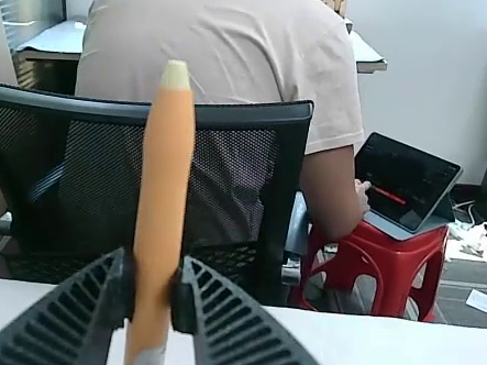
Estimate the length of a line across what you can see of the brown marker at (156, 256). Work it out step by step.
Physical size ≈ 1.2 cm
Edges: (134, 254), (178, 259)
Size in pixels = √((178 − 134)² + (259 − 254)²) = 44 px
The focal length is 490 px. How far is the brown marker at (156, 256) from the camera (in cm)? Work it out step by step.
Distance = focal length × physical size / size in pixels = 490 × 1.2 / 44 = 13.4 cm
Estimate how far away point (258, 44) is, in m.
0.69
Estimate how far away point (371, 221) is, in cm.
129.7
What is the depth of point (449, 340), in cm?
48.4
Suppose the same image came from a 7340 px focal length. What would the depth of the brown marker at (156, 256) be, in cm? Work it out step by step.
Distance = focal length × physical size / size in pixels = 7340 × 1.2 / 44 = 200.2 cm
